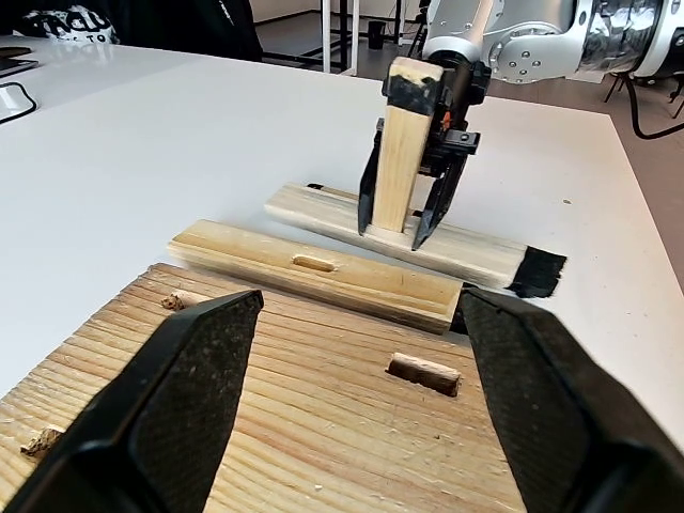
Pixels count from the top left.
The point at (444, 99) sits 205 mm from the camera.
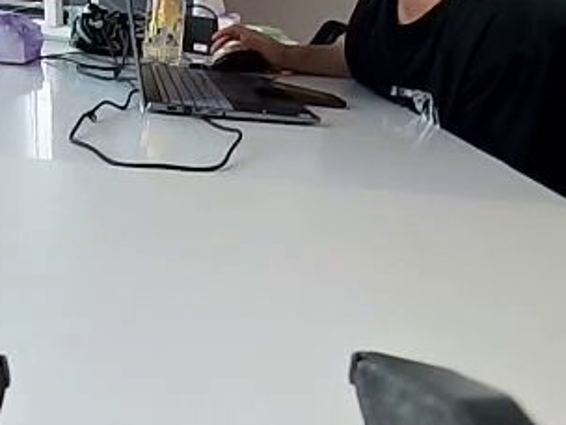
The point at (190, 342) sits 280 mm from the camera.
